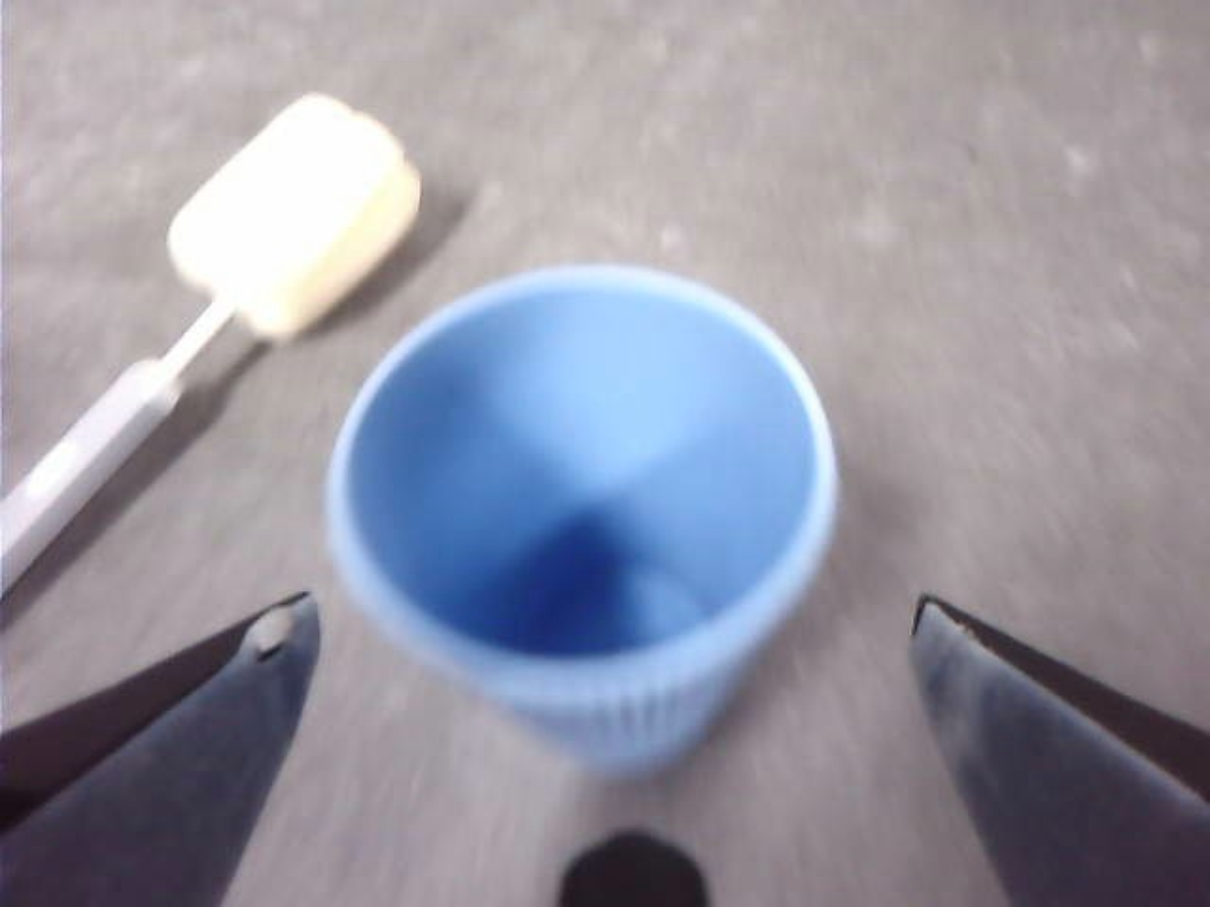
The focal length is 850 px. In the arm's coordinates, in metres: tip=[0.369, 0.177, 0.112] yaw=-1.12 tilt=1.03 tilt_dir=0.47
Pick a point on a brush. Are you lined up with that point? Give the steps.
Brush: pixel (299, 212)
Going straight down, the gripper lands at: (626, 771)
Gap right in the image ≈ -0.101 m
Gap up in the image ≈ 0.161 m
Image right, in the arm's axes = (cos(yaw), sin(yaw)) = (cos(-1.12), sin(-1.12)) = (0.436, -0.900)
Image up, in the arm's axes = (-sin(yaw), cos(yaw)) = (0.900, 0.436)
Move = gap right × image right + gap up × image up = -0.101 × (0.436, -0.900) + 0.161 × (0.900, 0.436) = (0.101, 0.161) m
Goal = tip + move = (0.369, 0.177) + (0.101, 0.161) = (0.470, 0.338) m
Length of the move = √(0.101² + 0.161²) = 0.190 m
Lined up (within 0.02 m)? 0.190 ≥ 0.02, so no
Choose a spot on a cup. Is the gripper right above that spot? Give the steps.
Cup: pixel (585, 513)
Going straight down, the gripper lands at: (626, 771)
Gap right in the image ≈ -0.009 m
Gap up in the image ≈ 0.050 m
Image right, in the arm's axes = (cos(yaw), sin(yaw)) = (cos(-1.12), sin(-1.12)) = (0.436, -0.900)
Image up, in the arm's axes = (-sin(yaw), cos(yaw)) = (0.900, 0.436)
Move = gap right × image right + gap up × image up = -0.009 × (0.436, -0.900) + 0.050 × (0.900, 0.436) = (0.041, 0.030) m
Goal = tip + move = (0.369, 0.177) + (0.041, 0.030) = (0.410, 0.207) m
Length of the move = √(0.041² + 0.030²) = 0.051 m
Lined up (within 0.02 m)? 0.051 ≥ 0.02, so no
